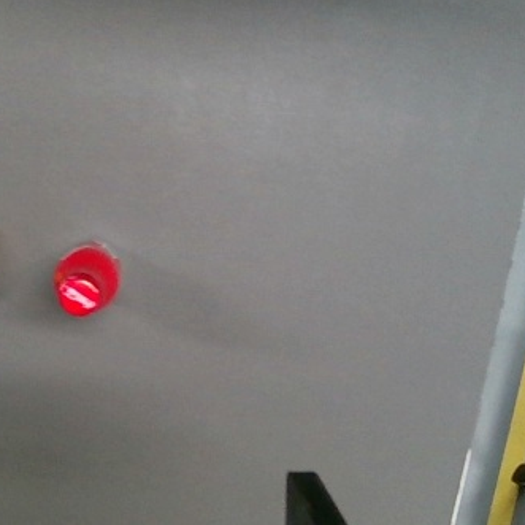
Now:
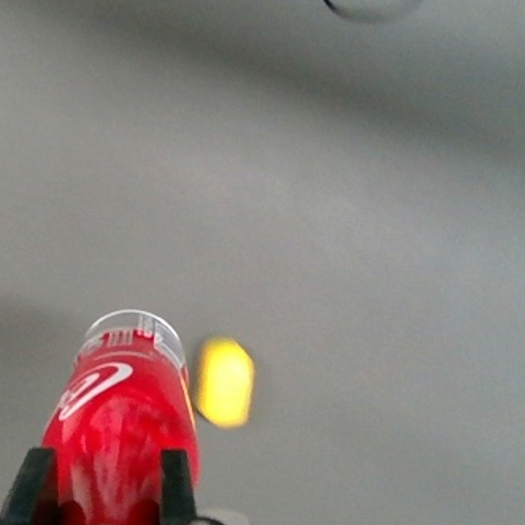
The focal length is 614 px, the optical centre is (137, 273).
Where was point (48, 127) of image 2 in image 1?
out of view
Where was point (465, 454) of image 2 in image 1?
[223, 290]
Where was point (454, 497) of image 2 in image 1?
[222, 338]
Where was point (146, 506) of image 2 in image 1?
moved
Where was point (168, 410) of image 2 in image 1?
moved
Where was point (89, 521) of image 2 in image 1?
moved
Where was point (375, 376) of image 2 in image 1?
[111, 223]
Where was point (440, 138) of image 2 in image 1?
out of view
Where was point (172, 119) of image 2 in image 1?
out of view
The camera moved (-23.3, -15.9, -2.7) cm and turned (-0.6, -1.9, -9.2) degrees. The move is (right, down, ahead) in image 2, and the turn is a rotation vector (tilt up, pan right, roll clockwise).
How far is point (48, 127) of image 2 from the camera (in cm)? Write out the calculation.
Match in image 1: out of view, so can't triangulate
Depth ≈ 58.2 cm
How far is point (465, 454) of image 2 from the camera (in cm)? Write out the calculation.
Match in image 1: (223, 290)
Lens distortion: small
With the camera's turn undone = (223, 290) rotated by (0.6, 1.9, 9.2) degrees = (240, 299)
Disparity in x = 240 − 465 = -225 px
Pixels from centre = 240 − 137 = 103 px
Depth = (focal length × move right − pixels from centre × move ahead) ÷ disparity = (614 × (-23.3) − 103 × (-2.7)) ÷ (-225) = (-14306.2 − (-278.1)) ÷ (-225) = -14028.1 ÷ (-225) = 62.3 cm
